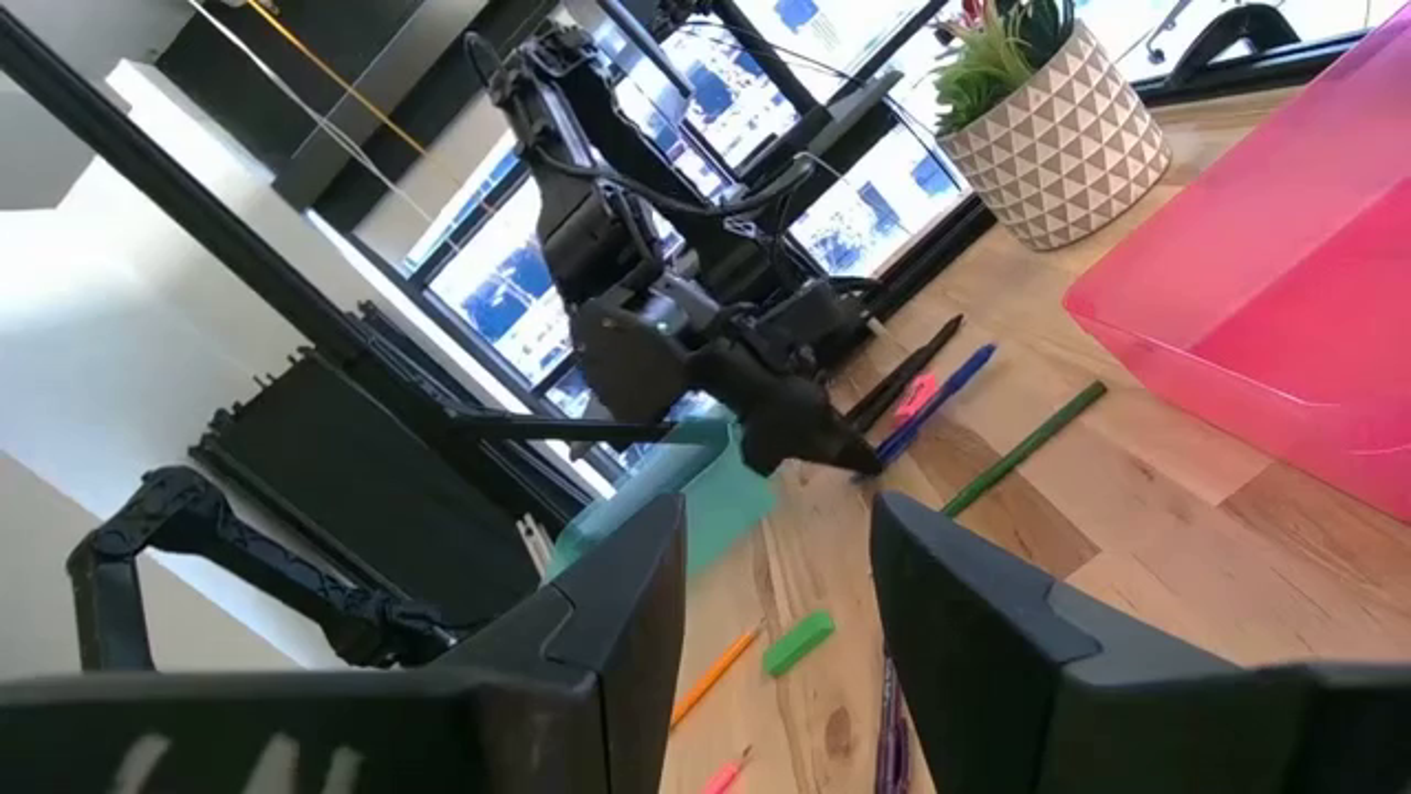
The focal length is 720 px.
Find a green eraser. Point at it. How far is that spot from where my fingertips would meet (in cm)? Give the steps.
Where the fingertips would meet: pixel (788, 522), depth ≈ 10.9 cm
Green eraser: pixel (810, 631), depth ≈ 43.3 cm
Ahead = object depth - fingertip depth = 43.3 - 10.9 = 32.4 cm
Right of the fingertips ≈ 4.5 cm
Down from the fingertips ≈ 12.1 cm
Total distance = √(ahead² + right² + down²) = √(32.4² + 4.5² + 12.1²) = 34.9 cm
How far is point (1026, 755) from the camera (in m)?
0.07
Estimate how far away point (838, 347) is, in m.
0.77
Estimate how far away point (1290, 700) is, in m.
0.04
